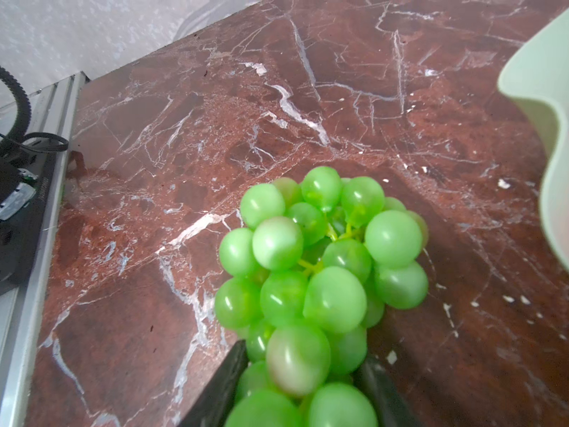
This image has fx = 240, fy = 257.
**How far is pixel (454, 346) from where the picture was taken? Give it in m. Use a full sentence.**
Looking through the camera, pixel (454, 346) is about 0.100 m away.

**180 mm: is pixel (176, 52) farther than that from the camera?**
Yes

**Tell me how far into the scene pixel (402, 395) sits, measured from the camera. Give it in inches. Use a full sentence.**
Pixel (402, 395) appears at a camera distance of 3.8 in.

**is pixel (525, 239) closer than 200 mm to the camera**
Yes

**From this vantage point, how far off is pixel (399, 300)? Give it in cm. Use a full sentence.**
Pixel (399, 300) appears at a camera distance of 8.4 cm.

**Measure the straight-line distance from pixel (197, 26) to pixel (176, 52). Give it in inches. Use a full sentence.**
The real-world distance between pixel (197, 26) and pixel (176, 52) is approximately 5.1 in.

